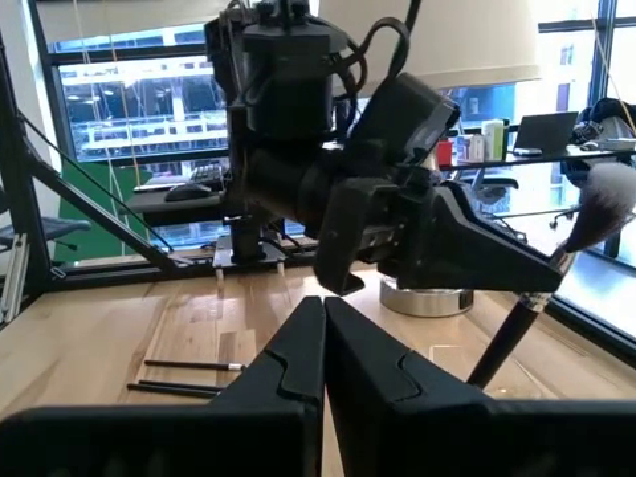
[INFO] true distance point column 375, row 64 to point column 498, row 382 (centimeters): 33.2
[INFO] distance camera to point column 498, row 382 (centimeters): 41.9
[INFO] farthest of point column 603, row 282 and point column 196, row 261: point column 603, row 282
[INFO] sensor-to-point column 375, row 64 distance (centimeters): 43.5
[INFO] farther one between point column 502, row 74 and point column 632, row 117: point column 632, row 117
